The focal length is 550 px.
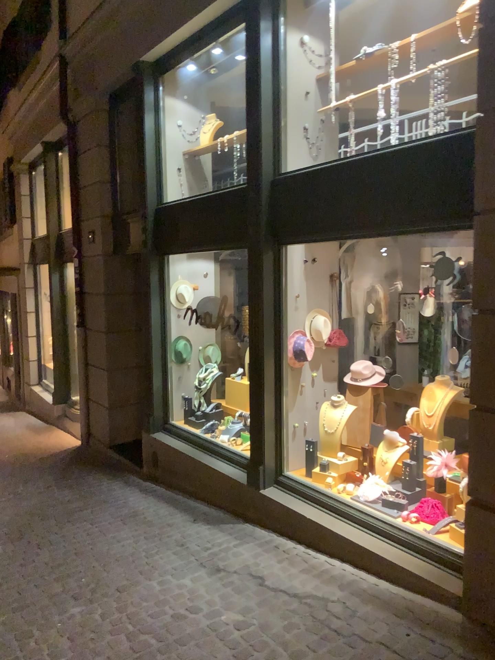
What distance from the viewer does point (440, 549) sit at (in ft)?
10.5

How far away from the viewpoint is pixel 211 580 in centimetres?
337

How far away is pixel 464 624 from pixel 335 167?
107 inches

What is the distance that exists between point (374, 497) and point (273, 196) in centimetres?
226

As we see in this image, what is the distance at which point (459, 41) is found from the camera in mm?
2936

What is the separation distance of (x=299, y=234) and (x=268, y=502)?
201 cm

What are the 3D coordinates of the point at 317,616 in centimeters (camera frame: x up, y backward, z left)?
(-155, -290, -37)

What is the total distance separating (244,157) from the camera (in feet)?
13.7

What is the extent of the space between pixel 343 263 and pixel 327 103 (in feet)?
4.12

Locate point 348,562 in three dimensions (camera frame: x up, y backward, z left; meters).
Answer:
(-1.49, -3.42, -0.63)

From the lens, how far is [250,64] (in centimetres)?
403

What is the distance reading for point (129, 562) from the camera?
12.1ft

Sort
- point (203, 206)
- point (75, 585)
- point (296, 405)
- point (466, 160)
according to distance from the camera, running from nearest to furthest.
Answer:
point (466, 160)
point (75, 585)
point (296, 405)
point (203, 206)

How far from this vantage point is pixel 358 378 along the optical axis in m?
4.48

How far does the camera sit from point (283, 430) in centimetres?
443

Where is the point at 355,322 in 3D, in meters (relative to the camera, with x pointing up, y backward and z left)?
(0.00, -4.69, -0.93)

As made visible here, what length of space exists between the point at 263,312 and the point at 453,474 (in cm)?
180

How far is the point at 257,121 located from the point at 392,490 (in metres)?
2.82

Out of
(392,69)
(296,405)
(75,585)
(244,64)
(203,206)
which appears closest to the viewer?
(75,585)

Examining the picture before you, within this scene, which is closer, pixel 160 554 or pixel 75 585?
pixel 75 585

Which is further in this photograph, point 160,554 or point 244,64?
point 244,64

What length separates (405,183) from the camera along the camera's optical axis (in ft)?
10.4
